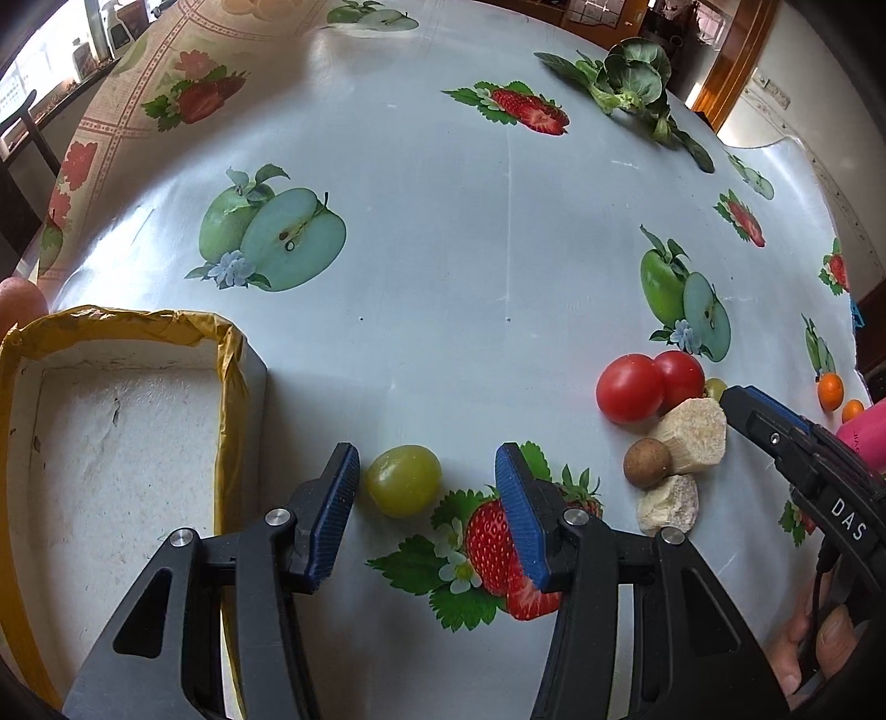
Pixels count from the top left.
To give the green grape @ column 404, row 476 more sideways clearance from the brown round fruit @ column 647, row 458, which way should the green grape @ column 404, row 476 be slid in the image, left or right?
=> left
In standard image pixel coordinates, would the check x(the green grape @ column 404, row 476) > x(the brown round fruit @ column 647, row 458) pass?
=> no
